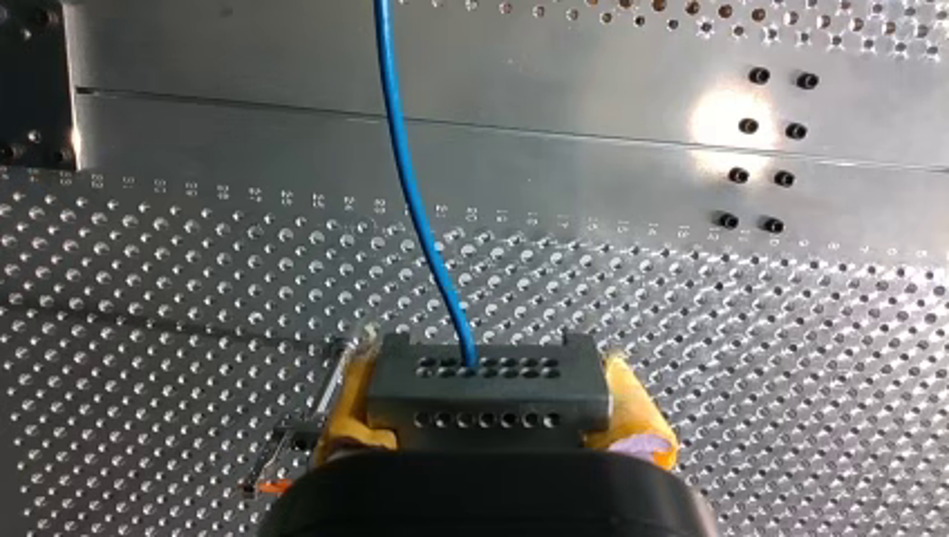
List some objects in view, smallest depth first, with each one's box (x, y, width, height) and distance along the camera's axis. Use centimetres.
1. black metal plate: [0, 0, 76, 170], 40.6 cm
2. black bolt: [797, 72, 22, 18], 40.9 cm
3. black bolt: [0, 143, 22, 20], 41.9 cm

